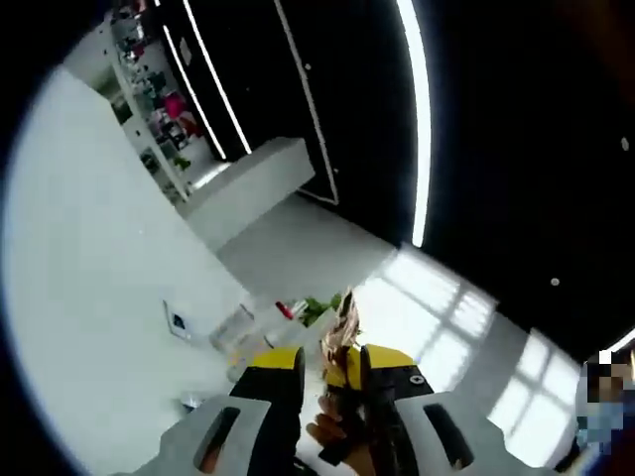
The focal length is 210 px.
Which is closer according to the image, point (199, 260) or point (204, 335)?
point (204, 335)

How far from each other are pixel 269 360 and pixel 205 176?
5.080 meters

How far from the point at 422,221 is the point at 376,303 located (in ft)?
3.633

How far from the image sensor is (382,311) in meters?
2.365

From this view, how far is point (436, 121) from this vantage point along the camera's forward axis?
4.933 ft

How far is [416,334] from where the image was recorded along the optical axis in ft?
6.995

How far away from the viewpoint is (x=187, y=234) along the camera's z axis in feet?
2.218

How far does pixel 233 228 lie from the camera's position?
2733 mm

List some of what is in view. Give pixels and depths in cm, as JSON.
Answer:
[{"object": "white counter block", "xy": [253, 178], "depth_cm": 262.0}]

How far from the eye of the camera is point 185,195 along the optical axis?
212.9 centimetres

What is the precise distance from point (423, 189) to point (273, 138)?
9.037 ft

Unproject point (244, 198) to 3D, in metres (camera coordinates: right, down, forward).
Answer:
(-1.128, -0.681, 2.658)

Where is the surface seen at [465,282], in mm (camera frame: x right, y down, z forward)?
(1880, 452, 2393)

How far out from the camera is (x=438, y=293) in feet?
7.824

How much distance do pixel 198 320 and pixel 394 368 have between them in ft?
1.058

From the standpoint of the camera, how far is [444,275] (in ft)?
8.224

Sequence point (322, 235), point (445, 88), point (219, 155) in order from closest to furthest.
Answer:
1. point (445, 88)
2. point (322, 235)
3. point (219, 155)

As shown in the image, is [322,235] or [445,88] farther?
[322,235]
